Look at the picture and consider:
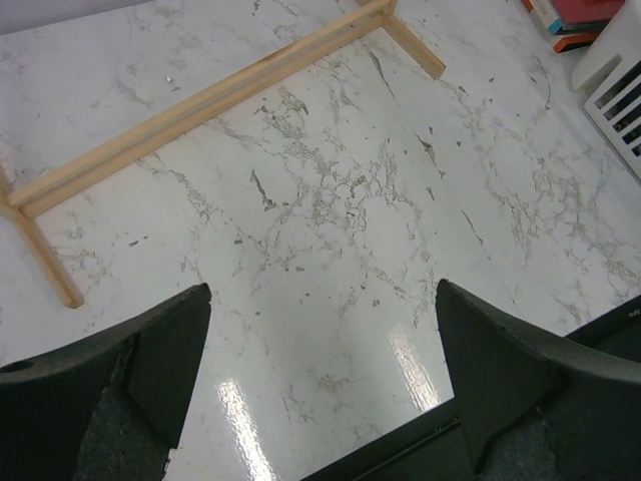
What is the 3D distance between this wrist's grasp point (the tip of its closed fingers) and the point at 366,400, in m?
0.350

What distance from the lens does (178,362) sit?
0.385 feet

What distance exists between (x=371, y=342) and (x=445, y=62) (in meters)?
0.455

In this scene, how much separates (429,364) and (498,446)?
0.401 metres

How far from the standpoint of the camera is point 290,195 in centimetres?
52.5

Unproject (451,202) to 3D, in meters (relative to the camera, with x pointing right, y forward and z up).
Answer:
(0.174, 0.546, 0.054)

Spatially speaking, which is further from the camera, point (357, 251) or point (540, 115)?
point (540, 115)

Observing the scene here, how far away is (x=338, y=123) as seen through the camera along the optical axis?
1.862ft

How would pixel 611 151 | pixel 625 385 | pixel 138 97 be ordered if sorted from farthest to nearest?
pixel 611 151, pixel 138 97, pixel 625 385

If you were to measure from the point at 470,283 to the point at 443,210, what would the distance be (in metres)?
0.104

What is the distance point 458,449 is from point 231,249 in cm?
35.7

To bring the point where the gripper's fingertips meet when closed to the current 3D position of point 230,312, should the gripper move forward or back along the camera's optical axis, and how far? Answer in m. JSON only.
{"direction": "forward", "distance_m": 0.321}

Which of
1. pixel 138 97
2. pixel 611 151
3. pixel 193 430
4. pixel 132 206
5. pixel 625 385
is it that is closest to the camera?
pixel 625 385

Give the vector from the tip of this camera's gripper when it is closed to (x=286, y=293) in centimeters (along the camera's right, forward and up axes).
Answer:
(-4.7, 33.4, -4.4)

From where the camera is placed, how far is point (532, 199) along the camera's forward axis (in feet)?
1.842

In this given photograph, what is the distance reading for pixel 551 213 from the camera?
1.829 feet

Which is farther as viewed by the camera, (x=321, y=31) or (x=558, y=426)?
(x=321, y=31)

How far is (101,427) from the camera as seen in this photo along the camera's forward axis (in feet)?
0.254

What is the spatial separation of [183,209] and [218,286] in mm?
111

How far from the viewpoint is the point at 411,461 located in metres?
0.438

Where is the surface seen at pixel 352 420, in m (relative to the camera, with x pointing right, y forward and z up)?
(0.030, 0.446, -0.204)

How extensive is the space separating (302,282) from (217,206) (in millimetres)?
148

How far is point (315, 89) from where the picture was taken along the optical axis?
22.92 inches

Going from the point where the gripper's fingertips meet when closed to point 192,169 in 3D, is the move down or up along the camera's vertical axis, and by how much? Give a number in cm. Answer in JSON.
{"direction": "up", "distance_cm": 11.5}

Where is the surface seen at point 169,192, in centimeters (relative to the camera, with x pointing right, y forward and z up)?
(-20.3, 50.9, 6.4)

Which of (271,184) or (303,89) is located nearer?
(271,184)

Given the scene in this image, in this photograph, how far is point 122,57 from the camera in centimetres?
56.7
